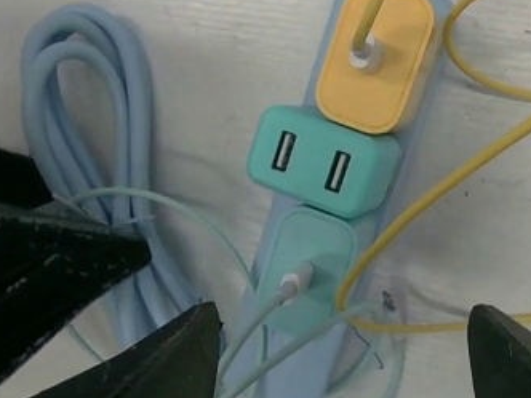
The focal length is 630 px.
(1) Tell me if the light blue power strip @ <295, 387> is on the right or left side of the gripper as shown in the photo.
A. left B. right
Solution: A
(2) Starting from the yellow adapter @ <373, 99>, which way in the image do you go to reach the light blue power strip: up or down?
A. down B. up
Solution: A
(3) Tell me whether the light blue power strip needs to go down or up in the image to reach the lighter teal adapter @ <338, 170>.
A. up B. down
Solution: A
